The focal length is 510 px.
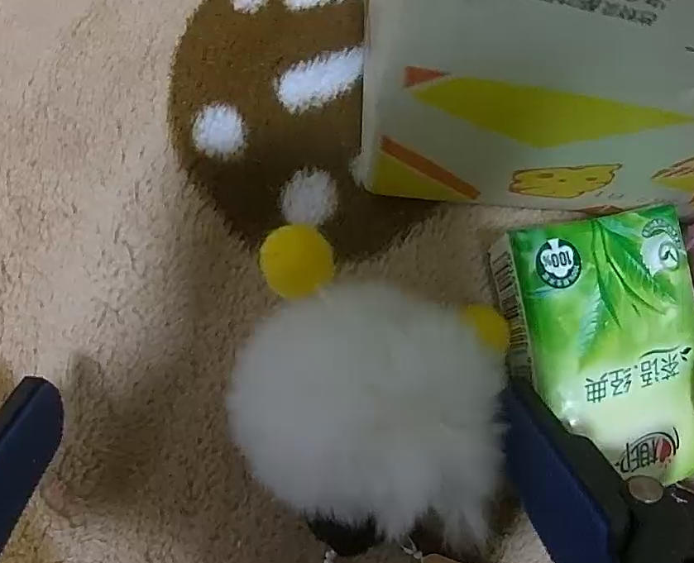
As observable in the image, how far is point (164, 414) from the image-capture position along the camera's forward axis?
0.132 metres

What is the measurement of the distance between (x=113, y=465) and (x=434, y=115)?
0.123 meters

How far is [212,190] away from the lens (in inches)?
5.64

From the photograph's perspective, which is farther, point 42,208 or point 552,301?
point 42,208

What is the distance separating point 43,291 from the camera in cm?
13.7

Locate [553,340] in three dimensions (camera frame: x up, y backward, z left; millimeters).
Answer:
(-14, -114, -49)

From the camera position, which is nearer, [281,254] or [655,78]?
[655,78]

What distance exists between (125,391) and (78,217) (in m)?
0.056

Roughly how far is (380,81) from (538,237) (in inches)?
2.26

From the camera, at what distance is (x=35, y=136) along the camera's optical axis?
0.481ft

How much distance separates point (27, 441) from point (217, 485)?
0.057 m

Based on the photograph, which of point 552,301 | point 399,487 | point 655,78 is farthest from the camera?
point 552,301

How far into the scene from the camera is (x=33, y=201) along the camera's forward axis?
0.467ft

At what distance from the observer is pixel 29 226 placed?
14.1 cm

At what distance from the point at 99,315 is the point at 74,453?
0.043m

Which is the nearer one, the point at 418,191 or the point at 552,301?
the point at 552,301

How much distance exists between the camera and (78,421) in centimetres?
12.9

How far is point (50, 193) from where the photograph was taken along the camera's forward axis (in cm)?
14.3

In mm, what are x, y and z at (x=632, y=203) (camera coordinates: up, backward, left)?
(20, -131, -84)

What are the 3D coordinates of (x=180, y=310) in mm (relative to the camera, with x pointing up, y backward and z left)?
(-9, -138, 46)

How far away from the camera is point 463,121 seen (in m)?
0.094

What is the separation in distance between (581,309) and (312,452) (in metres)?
0.070

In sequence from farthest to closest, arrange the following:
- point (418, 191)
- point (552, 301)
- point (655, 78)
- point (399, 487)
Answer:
point (418, 191)
point (552, 301)
point (399, 487)
point (655, 78)
